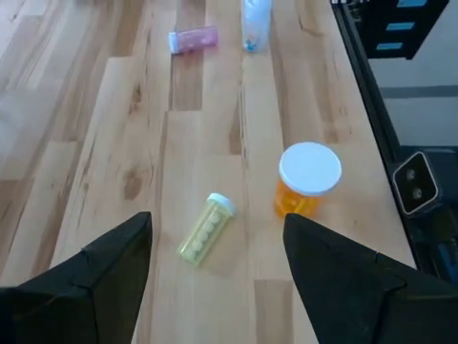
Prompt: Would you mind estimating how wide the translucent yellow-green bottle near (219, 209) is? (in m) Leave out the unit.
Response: 0.024

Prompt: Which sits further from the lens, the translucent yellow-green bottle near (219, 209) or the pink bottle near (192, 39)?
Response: pink bottle

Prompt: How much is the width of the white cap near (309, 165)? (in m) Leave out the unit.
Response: 0.044

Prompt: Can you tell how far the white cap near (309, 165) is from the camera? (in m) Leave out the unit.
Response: 0.235

